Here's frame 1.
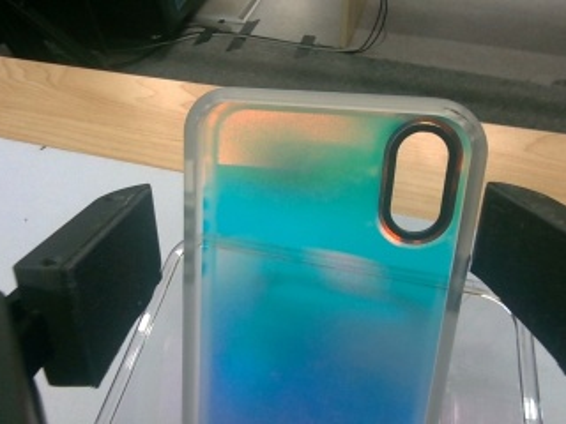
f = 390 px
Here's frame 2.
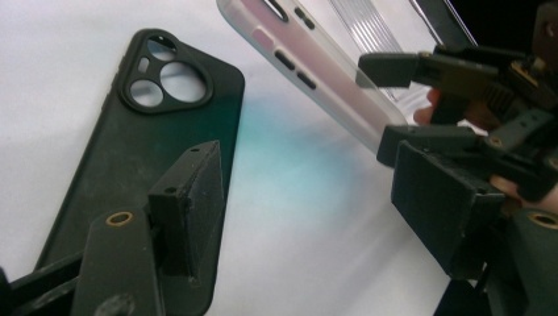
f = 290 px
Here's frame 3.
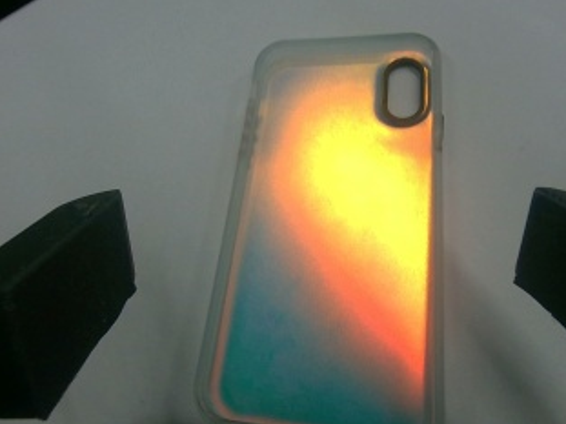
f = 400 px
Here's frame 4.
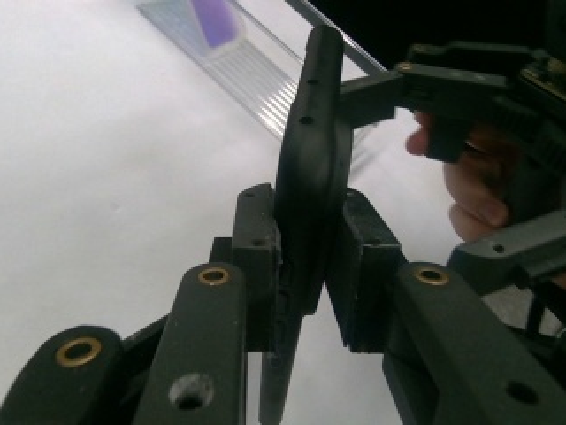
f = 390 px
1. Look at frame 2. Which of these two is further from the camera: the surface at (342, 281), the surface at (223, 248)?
Of the surface at (342, 281) and the surface at (223, 248), the one with the larger depth is the surface at (342, 281).
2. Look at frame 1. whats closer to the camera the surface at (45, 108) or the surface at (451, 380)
Measured from the camera, the closer of the surface at (45, 108) and the surface at (451, 380) is the surface at (451, 380).
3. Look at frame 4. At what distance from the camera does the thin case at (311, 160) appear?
Measured from the camera, the thin case at (311, 160) is 0.085 m away.
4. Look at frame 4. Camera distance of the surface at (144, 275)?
From the lens, the surface at (144, 275) is about 0.226 m away.
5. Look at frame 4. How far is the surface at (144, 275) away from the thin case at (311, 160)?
Going straight from the surface at (144, 275) to the thin case at (311, 160) covers 0.174 m.
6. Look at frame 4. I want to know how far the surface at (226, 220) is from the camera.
The camera sees the surface at (226, 220) at a depth of 0.278 m.
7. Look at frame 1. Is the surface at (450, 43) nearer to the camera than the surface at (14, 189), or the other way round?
Checking the surface at (14, 189) against the surface at (450, 43), the one with less depth is the surface at (14, 189).
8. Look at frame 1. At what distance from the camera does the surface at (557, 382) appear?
Seen from the camera, the surface at (557, 382) lies at a depth of 0.153 m.
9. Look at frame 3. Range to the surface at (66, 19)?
The surface at (66, 19) is at a depth of 0.214 m.
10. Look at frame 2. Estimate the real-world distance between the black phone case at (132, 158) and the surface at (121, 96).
The surface at (121, 96) lies at a distance from the black phone case at (132, 158) of about 0.036 m.
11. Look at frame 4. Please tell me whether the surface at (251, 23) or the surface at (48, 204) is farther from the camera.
Of the surface at (251, 23) and the surface at (48, 204), the one with the larger depth is the surface at (251, 23).
